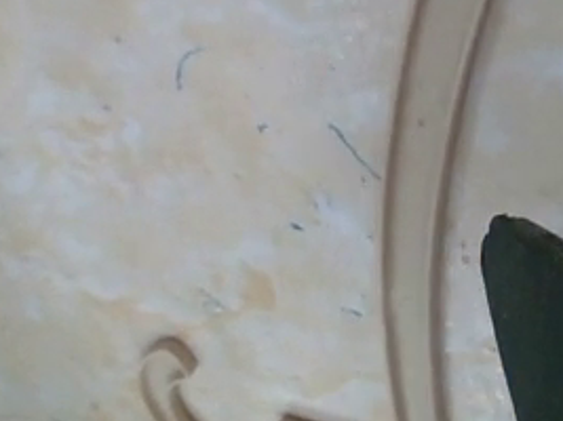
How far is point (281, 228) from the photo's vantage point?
0.278 meters

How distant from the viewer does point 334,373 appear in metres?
0.312

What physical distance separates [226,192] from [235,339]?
0.071m

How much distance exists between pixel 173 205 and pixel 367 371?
0.270 ft

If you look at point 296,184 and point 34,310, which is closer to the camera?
point 296,184

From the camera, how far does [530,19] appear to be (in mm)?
194

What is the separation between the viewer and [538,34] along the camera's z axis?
19.5 cm

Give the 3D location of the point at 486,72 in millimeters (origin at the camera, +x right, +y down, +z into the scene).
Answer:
(46, -32, 208)

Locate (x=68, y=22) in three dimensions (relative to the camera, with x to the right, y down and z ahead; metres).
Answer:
(-0.063, -0.056, 0.264)

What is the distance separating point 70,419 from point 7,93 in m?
0.199

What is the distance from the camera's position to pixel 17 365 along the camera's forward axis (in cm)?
43.4

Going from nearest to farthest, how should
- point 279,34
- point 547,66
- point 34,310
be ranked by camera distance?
point 547,66 → point 279,34 → point 34,310

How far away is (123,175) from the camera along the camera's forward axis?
30.0 centimetres

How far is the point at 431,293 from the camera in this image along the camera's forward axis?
0.263m

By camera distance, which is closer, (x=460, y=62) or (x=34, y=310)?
(x=460, y=62)

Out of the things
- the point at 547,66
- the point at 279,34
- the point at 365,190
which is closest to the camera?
the point at 547,66

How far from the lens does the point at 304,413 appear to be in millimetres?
337

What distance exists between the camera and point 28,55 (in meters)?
0.283

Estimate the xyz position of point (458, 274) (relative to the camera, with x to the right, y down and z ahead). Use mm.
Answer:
(48, 17, 254)

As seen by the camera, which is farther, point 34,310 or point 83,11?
point 34,310

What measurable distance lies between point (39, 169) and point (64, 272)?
0.054 meters

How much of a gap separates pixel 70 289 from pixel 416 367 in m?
0.147

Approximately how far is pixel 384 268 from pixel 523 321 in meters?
0.131
